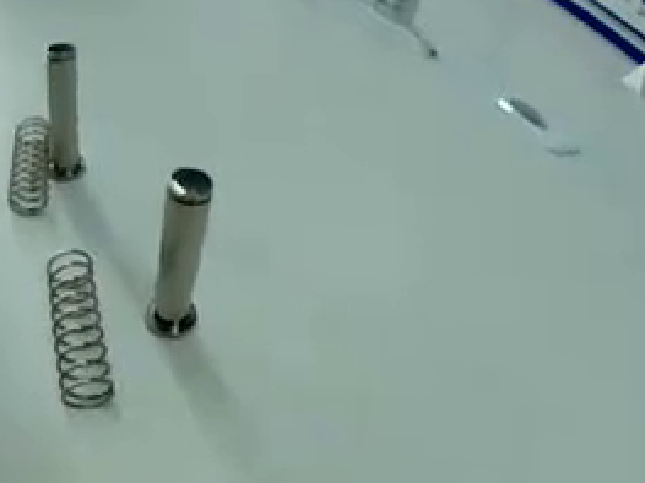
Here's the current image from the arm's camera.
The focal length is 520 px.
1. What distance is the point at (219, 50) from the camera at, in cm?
32.1 cm.
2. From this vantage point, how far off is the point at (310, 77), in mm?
325 mm.
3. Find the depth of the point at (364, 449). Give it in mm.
151 mm.
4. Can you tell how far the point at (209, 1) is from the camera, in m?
0.392 m.
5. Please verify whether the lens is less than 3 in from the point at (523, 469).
No.
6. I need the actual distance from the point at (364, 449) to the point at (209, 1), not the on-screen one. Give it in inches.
14.7 in.
